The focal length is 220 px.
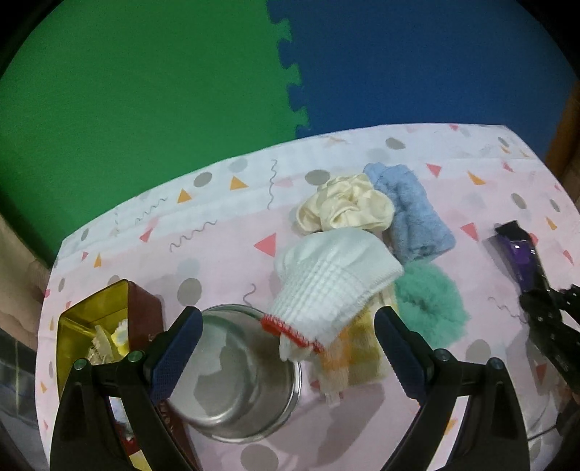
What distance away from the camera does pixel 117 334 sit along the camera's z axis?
0.155 meters

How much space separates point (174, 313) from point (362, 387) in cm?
19.0

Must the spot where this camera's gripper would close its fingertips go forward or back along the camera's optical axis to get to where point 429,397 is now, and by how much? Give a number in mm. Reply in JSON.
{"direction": "back", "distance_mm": 84}

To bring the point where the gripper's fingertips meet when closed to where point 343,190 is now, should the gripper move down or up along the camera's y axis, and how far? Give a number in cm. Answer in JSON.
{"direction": "up", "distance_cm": 7.9}

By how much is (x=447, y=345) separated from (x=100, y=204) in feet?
1.870

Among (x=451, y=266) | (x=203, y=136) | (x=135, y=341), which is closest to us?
(x=135, y=341)

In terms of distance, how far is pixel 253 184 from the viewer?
281mm

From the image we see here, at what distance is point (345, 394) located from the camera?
139 millimetres

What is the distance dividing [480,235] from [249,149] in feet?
1.142

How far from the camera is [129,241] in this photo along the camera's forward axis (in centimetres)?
27.7

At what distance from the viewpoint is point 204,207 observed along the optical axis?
0.278m

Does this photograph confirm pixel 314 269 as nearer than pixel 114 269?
Yes

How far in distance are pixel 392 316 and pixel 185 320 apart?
96 millimetres

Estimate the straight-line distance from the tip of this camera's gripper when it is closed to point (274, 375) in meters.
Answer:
0.058

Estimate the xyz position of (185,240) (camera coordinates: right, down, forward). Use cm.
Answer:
(-12.5, -0.7, 25.3)

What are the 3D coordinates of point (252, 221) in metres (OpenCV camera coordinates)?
(-0.041, -0.027, 0.248)

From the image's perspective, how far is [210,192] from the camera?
291mm

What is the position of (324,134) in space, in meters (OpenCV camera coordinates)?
(0.057, -0.176, 0.319)

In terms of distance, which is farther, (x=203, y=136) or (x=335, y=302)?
(x=203, y=136)

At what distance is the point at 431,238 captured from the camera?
0.159 m

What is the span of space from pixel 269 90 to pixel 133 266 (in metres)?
0.311

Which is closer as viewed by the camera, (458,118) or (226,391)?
(226,391)

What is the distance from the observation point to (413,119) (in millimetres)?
310

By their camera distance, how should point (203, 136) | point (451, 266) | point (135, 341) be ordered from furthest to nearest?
point (203, 136), point (451, 266), point (135, 341)

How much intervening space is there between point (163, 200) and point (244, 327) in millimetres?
261

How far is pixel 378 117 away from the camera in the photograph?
0.310m

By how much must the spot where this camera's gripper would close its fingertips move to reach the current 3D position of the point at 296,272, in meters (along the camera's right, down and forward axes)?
(0.005, -0.019, 0.006)
